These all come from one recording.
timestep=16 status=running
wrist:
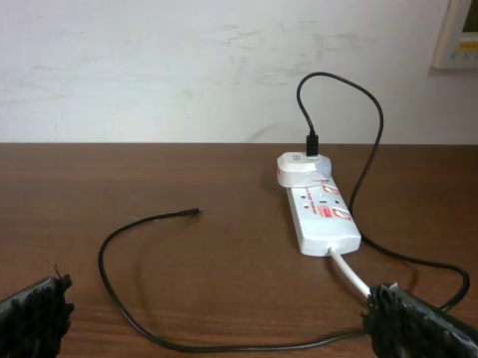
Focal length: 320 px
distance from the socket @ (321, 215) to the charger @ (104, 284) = 245 millimetres.
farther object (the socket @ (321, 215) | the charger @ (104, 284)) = The socket.
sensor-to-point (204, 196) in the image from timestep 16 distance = 455 millimetres.
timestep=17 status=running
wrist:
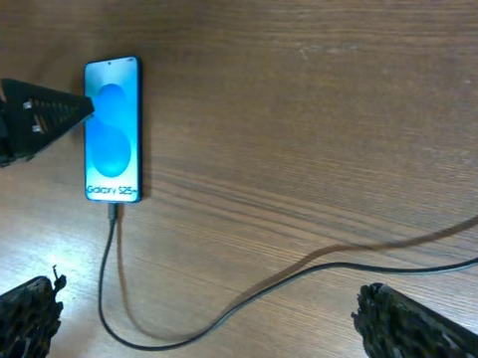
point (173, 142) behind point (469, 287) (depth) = 69 millimetres.
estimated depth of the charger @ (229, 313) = 322 millimetres.
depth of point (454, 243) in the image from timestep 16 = 374 millimetres.
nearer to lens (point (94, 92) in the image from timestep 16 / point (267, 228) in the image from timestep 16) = Point (267, 228) in the image from timestep 16.
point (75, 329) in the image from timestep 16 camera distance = 269 millimetres.
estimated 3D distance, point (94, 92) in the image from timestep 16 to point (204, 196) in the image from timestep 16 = 310 millimetres.
